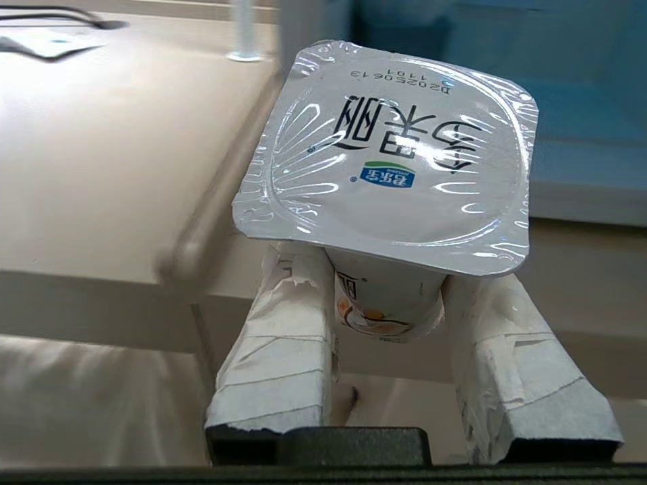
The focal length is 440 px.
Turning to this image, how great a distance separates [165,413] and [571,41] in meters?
0.713

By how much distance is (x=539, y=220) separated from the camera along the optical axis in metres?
0.394

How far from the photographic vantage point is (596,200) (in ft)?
1.188

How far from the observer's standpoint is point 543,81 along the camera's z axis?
1.655 ft

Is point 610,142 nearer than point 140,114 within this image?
Yes

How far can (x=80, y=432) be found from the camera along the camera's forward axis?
2.254ft

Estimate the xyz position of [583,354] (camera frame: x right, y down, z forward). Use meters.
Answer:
(0.199, 0.086, 0.324)

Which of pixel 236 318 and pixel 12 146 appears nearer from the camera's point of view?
pixel 236 318

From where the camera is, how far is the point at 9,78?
24.19 inches

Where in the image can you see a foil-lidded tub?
[386, 157]

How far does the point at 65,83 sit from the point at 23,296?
0.369 metres

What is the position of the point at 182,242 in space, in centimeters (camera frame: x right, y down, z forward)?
(-10.3, 0.0, 32.9)

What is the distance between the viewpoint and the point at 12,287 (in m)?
0.355

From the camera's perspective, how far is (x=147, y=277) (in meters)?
0.336

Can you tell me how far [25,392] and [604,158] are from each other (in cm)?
81.6

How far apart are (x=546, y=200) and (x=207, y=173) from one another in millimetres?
317

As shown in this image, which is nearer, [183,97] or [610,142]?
[610,142]

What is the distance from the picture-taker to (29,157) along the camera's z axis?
18.17 inches
